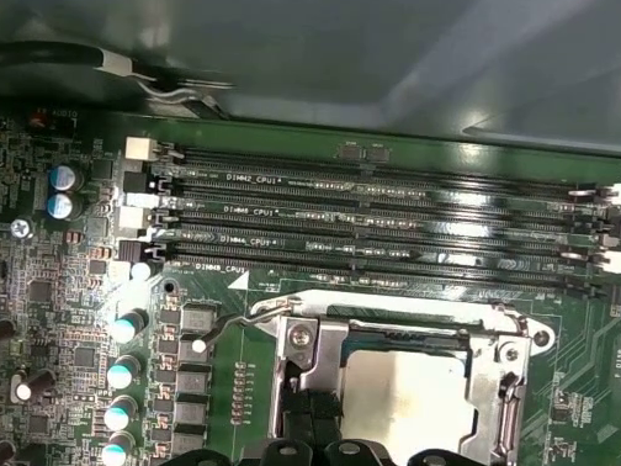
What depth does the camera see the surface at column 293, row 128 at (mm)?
Around 161 mm.
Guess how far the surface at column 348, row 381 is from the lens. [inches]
Around 6.3 in.
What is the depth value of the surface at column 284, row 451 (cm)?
Around 11.4 cm.
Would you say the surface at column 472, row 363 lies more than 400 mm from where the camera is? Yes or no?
No.
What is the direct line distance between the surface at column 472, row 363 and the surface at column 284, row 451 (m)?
Around 0.078 m.
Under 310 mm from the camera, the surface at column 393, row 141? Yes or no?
Yes.
